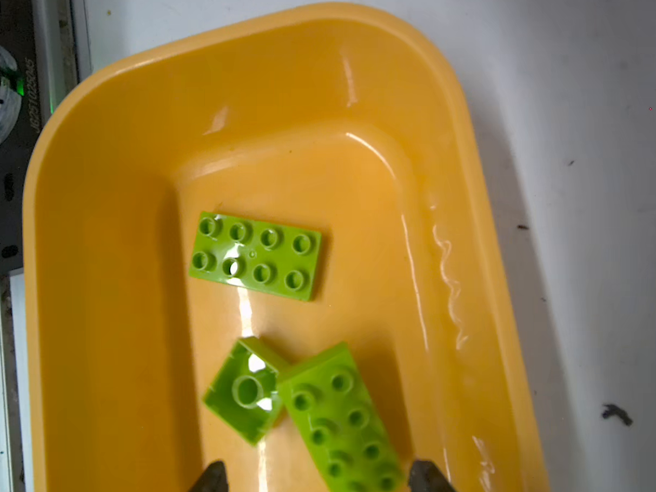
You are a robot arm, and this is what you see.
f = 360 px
Operator: Is the flat eight-stud green brick @ 255,256 too wide to grasp if the fingers open to 20 millimetres?
Robot: yep
Operator: which way does the upturned square green brick @ 245,391 move in the image to get to the orange-yellow tray @ 37,287, up or down?
Robot: up
Operator: Which way, left or right, should the long green brick @ 340,427 be dragged across the image to reach the orange-yellow tray @ 37,287?
Robot: left
